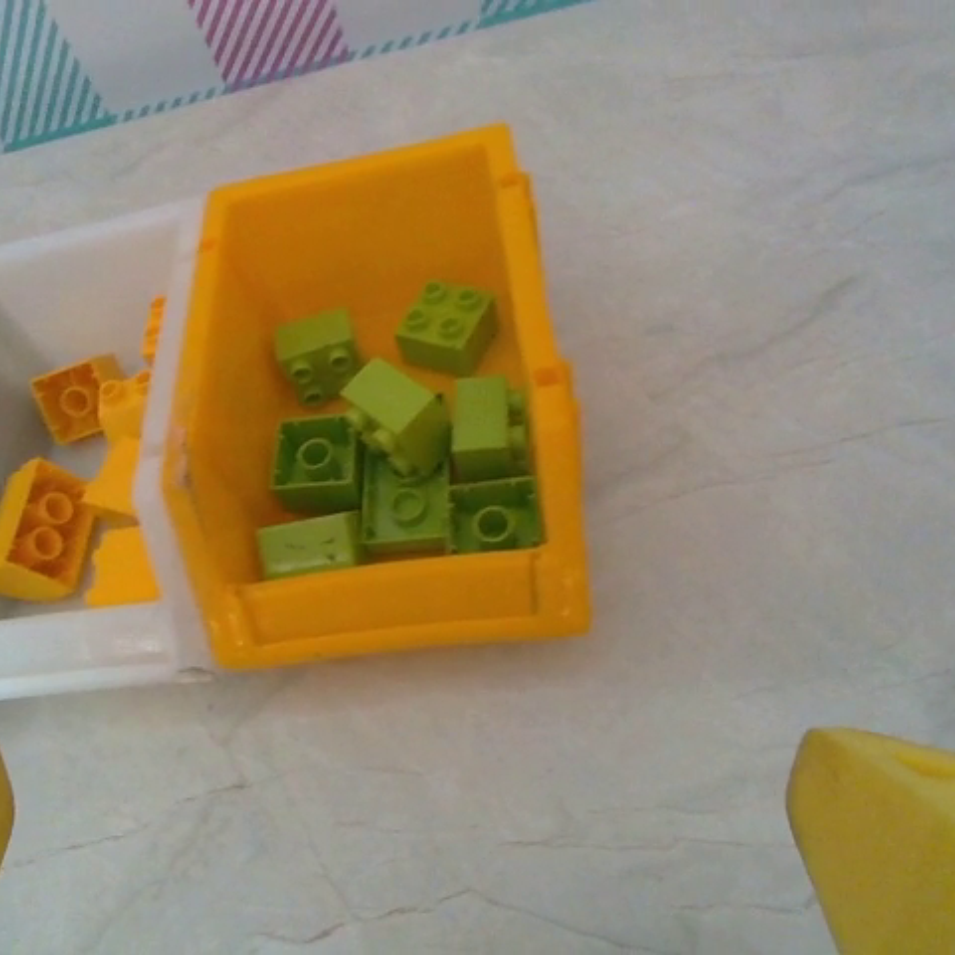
<question>Would the claim 'the lime green lego located at [448, 329] sits to the left of the yellow lego located at [42, 526] from the camera's view' be accurate?
A. no
B. yes</question>
<answer>A</answer>
<question>If the lime-green studded brick located at [400, 418] were moved slightly leftward in the frame, would it get farther from the yellow lego located at [42, 526] in the image?
A. yes
B. no</question>
<answer>B</answer>
<question>If the image is revealed gradually from the bottom up, which of the yellow lego located at [42, 526] or the lime green lego located at [448, 329] appears last?
A. the yellow lego
B. the lime green lego</question>
<answer>B</answer>
